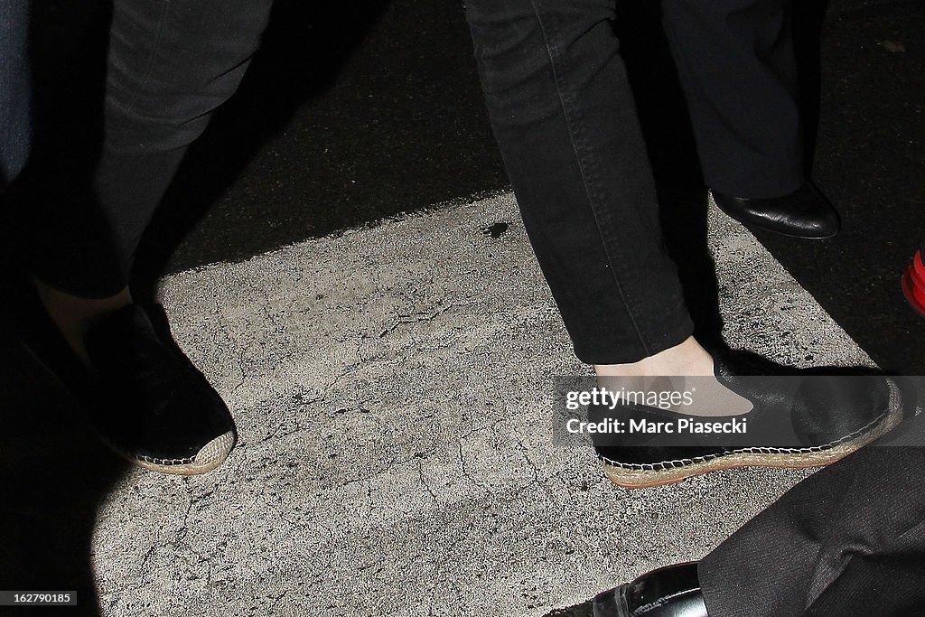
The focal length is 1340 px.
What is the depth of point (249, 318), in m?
1.26
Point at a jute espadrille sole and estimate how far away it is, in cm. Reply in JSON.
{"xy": [754, 454], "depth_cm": 109.4}
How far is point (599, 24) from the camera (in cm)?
94.9
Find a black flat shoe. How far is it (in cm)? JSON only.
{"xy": [772, 425], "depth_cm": 109.4}
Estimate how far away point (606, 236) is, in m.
0.98
